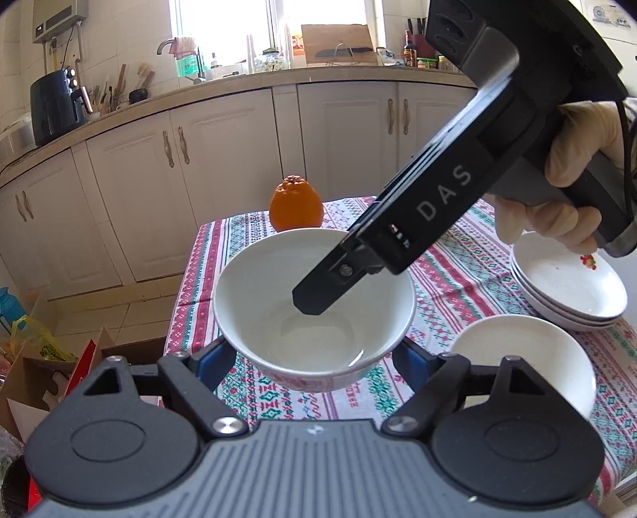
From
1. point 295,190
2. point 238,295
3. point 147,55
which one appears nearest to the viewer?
point 238,295

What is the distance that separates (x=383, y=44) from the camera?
121.6cm

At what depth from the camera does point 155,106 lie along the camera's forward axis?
79.8cm

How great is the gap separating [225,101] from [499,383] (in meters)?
1.074

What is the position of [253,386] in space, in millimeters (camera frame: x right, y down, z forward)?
(-55, 105, 244)

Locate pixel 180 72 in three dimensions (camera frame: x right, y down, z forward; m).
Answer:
(-0.661, -0.959, 1.115)

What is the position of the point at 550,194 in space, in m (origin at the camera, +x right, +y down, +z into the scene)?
(0.116, -0.036, 0.109)

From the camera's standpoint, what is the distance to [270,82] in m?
0.841

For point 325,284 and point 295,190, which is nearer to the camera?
point 325,284

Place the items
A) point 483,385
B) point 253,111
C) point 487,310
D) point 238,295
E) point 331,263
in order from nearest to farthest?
point 483,385 → point 331,263 → point 238,295 → point 487,310 → point 253,111

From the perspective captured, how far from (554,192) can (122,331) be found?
1.424 metres

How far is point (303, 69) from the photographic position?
83.1 centimetres

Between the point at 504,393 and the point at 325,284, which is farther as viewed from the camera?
the point at 325,284

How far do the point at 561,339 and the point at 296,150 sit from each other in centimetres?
102.8

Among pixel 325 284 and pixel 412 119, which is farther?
pixel 412 119

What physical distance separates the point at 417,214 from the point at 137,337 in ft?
4.228

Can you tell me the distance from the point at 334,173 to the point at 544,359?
3.403 ft

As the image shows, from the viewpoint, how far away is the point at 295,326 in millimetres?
183

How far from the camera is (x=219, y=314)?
0.452 feet

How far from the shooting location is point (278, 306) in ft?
0.608

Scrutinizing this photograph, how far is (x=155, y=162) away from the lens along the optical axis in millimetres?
934

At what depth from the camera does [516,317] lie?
183 millimetres

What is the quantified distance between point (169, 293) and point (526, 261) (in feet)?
4.381
